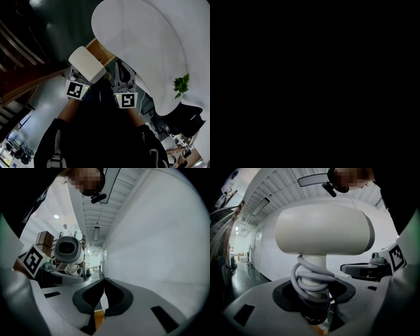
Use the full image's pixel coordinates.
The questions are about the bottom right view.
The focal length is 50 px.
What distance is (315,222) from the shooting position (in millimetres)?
68

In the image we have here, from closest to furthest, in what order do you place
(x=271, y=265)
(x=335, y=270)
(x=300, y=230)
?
(x=300, y=230) → (x=335, y=270) → (x=271, y=265)

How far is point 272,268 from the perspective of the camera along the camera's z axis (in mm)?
1065

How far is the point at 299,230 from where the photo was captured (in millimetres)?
70

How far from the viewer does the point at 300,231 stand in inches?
2.76

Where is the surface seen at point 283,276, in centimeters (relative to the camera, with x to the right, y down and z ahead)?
(-73.4, 58.2, 97.6)

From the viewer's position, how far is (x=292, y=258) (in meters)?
0.971

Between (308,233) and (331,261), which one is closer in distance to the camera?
(308,233)

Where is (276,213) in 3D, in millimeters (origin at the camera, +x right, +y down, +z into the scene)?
(-1441, -1412, 1295)

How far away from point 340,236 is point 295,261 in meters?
1.002

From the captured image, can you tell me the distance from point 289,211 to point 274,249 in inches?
57.09

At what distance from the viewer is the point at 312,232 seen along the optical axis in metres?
0.070

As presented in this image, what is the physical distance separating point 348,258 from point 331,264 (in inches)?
12.76

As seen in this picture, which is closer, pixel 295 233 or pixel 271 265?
pixel 295 233

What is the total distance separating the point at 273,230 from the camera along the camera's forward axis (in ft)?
3.932

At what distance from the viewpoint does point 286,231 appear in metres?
0.071

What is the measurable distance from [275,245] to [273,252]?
0.216 metres
